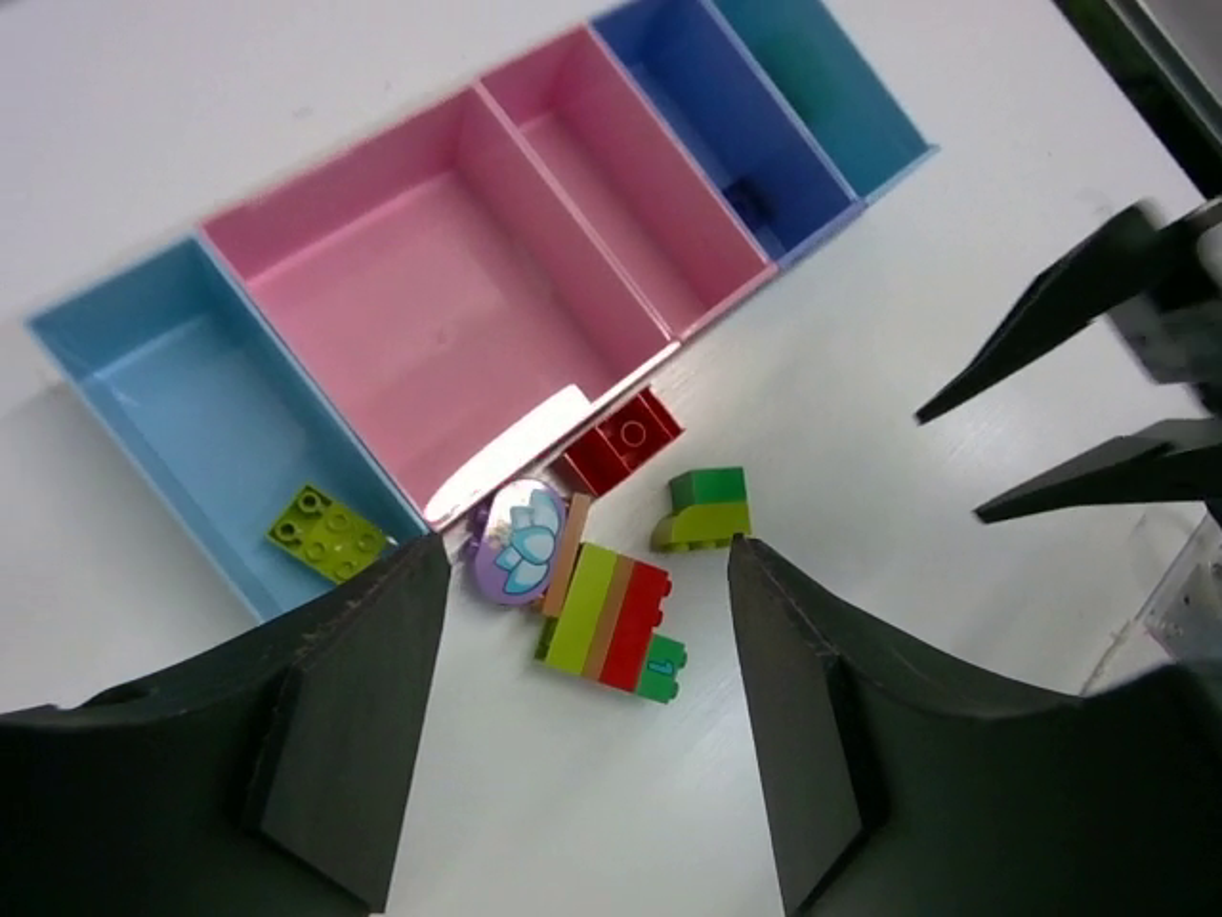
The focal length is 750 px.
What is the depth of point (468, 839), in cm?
36.3
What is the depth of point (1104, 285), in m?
0.224
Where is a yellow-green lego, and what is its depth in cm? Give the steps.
Location: (337, 543)
Edges: (309, 565), (346, 509)
Apparent span = sqrt((346 - 309)^2 + (565 - 509)^2) = 67 px
True span: about 3.0 cm
Distance from the camera = focal length * true span / apparent span = 750 * 3.0 / 67 = 33.6 cm
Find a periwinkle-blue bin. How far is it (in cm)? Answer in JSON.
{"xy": [163, 348], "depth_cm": 36.3}
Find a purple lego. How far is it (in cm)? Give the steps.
Location: (520, 539)
Edges: (500, 604), (532, 480)
Apparent span = sqrt((532 - 500)^2 + (604 - 480)^2) = 128 px
True span: about 6.3 cm
Distance from the camera = focal length * true span / apparent span = 750 * 6.3 / 128 = 36.9 cm
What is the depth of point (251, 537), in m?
0.358
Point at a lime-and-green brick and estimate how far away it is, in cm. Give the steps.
Location: (711, 486)
Edges: (671, 492), (745, 483)
Apparent span = sqrt((745 - 671)^2 + (492 - 483)^2) = 75 px
True span: about 4.1 cm
Distance from the camera = focal length * true span / apparent span = 750 * 4.1 / 75 = 41.0 cm
